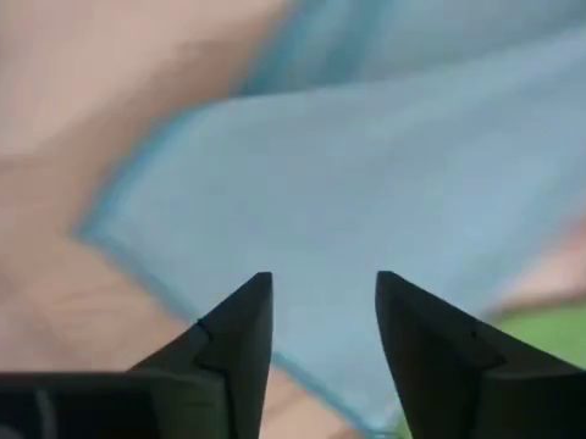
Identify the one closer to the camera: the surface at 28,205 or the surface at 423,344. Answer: the surface at 423,344
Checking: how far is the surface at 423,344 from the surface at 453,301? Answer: about 17.6 centimeters
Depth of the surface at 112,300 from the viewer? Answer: about 18.8 centimeters
